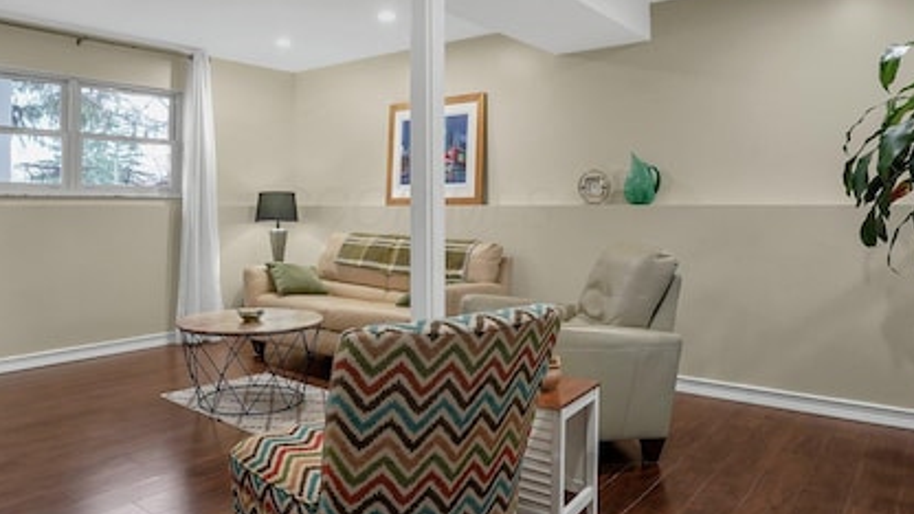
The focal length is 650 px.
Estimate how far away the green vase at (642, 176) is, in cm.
434.8
